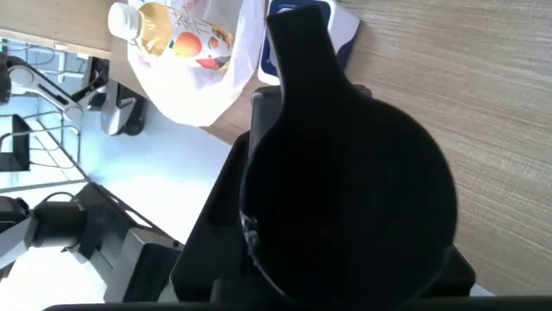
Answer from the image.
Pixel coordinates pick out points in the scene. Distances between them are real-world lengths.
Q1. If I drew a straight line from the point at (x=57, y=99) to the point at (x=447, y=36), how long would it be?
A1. 201.4 cm

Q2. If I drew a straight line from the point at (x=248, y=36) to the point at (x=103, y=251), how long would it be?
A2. 43.5 cm

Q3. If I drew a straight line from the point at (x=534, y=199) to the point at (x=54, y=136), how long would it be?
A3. 355.4 cm

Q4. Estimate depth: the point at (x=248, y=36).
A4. 36.6 cm

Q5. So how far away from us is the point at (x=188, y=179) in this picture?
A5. 172.1 cm

